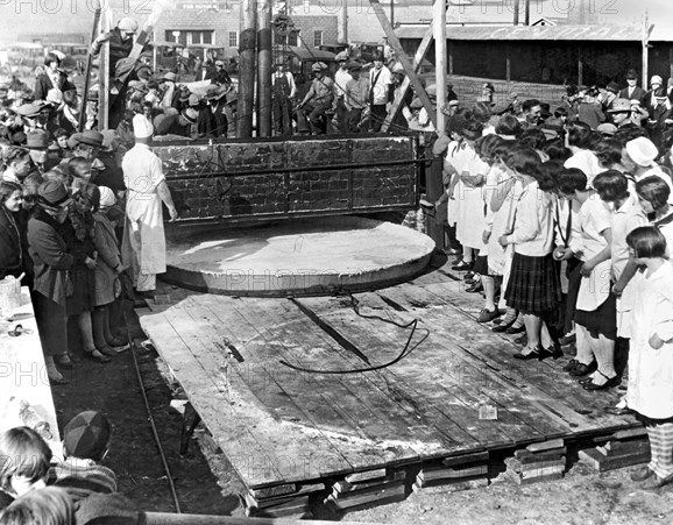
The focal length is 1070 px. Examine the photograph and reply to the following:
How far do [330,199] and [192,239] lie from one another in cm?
171

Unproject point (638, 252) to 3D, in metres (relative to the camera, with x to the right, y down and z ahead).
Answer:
(1.97, -0.07, 6.95)

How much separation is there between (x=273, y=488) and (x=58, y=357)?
143 inches

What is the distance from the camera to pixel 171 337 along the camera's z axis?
31.2 feet

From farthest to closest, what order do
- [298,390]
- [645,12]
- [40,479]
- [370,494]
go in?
[645,12] → [298,390] → [370,494] → [40,479]

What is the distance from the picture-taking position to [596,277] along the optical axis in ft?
27.6

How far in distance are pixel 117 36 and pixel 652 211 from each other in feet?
25.1

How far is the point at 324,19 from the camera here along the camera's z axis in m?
40.8

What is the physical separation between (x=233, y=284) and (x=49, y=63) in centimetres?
873

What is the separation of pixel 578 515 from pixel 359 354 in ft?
8.67

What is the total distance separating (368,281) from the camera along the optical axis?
11078mm

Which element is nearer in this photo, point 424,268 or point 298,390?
point 298,390

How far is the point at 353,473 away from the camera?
22.7ft

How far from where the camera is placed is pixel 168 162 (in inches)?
472

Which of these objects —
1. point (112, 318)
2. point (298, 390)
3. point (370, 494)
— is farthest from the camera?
point (112, 318)

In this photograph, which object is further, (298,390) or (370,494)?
(298,390)

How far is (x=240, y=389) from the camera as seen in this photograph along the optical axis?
8247 mm

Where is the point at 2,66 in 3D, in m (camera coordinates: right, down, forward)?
(-8.80, -5.16, 28.16)

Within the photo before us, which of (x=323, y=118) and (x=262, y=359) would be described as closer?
(x=262, y=359)

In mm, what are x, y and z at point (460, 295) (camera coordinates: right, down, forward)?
(1281, 337, 11012)

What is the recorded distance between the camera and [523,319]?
9.61 metres

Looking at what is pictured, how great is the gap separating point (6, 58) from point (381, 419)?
991 inches

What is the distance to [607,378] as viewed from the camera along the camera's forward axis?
8285 millimetres
